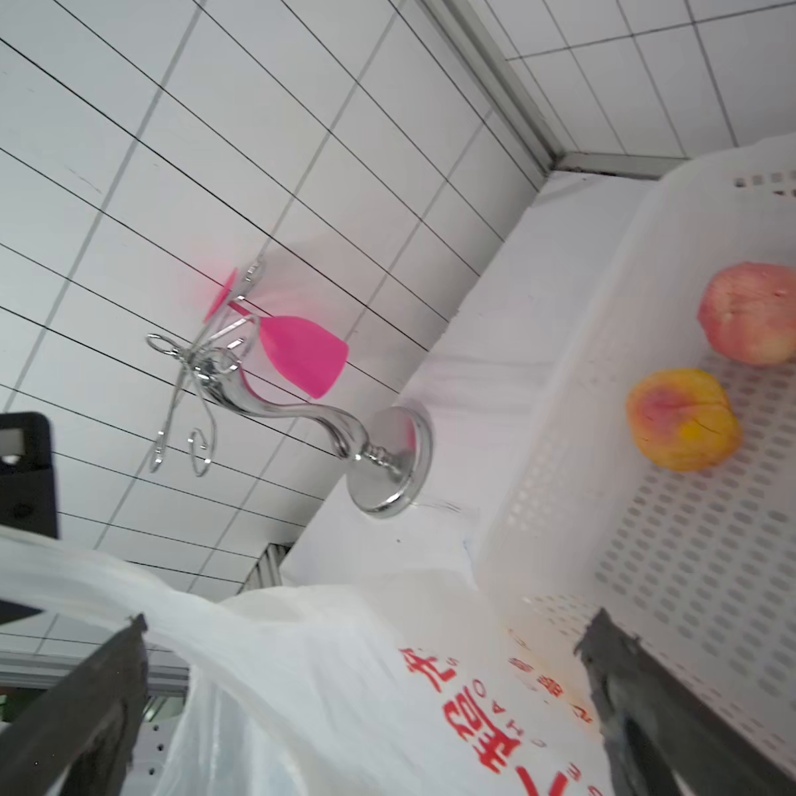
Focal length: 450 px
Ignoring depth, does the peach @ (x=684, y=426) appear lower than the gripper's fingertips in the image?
no
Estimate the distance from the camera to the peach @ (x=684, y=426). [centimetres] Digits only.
31.1
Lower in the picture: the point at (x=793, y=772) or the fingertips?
the point at (x=793, y=772)
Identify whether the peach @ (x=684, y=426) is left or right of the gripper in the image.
right
